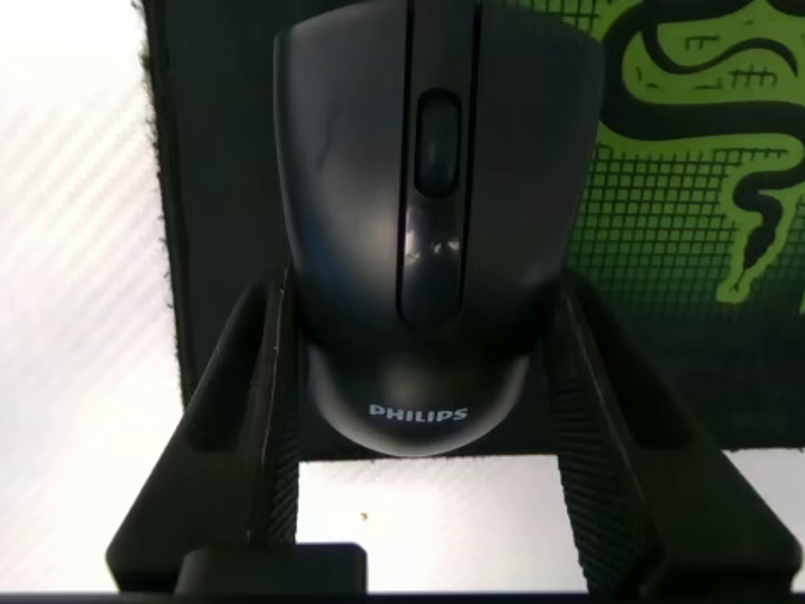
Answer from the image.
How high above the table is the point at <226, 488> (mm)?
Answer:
78 millimetres.
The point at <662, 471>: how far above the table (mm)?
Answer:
81 millimetres.
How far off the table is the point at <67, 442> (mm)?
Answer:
0 millimetres.
